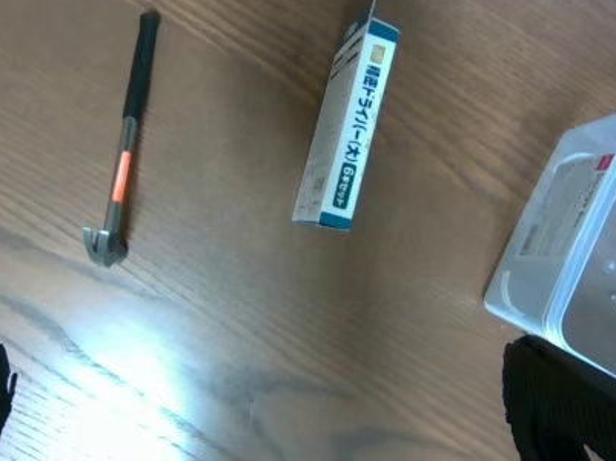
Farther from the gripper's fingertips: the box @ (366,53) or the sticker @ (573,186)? the sticker
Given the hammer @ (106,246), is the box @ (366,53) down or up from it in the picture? up
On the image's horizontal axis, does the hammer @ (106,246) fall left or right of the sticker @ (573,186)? left
